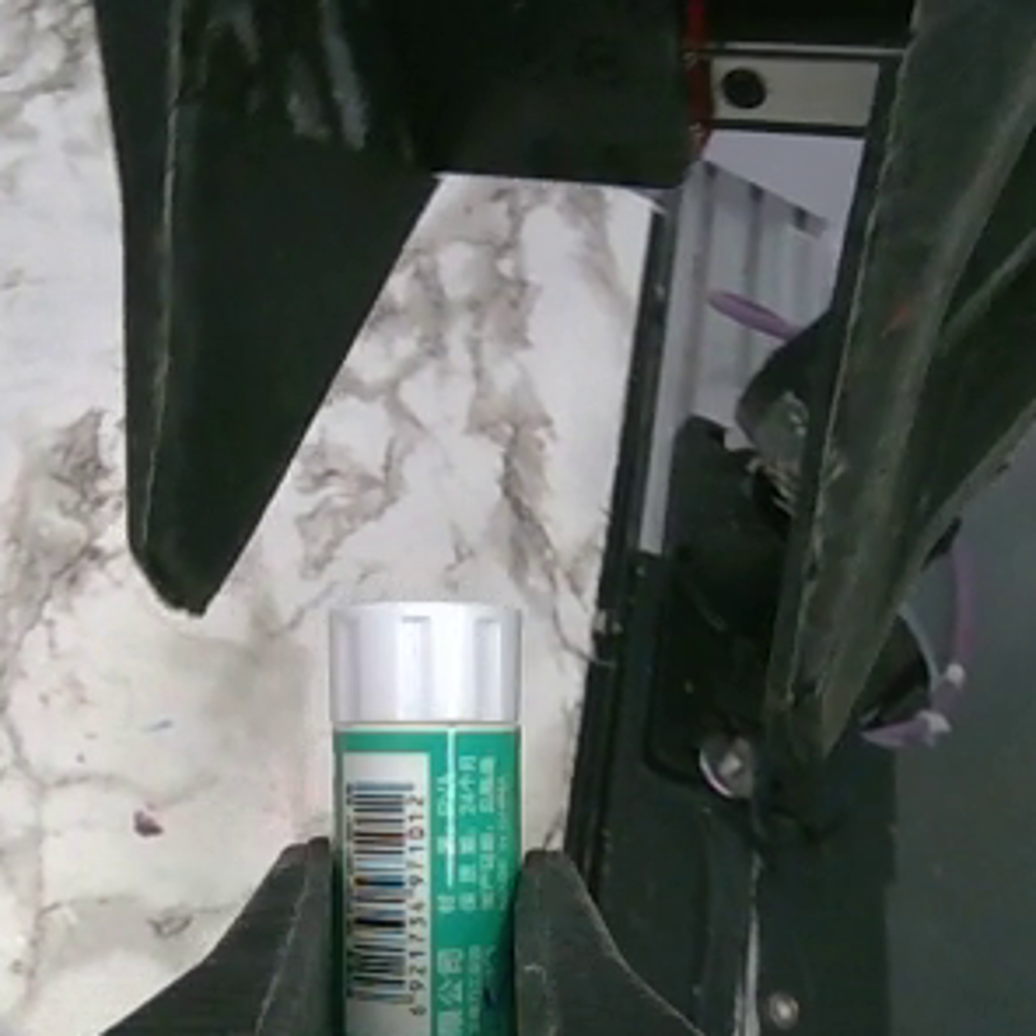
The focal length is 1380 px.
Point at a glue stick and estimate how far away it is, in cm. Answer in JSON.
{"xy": [421, 673], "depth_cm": 13.4}
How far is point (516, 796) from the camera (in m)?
0.14
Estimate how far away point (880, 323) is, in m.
0.12
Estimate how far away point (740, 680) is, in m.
0.56
